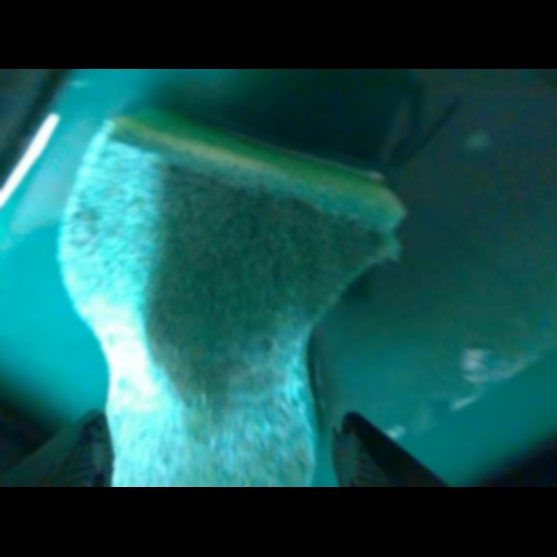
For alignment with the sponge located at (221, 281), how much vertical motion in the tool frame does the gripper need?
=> up 2.7 centimeters
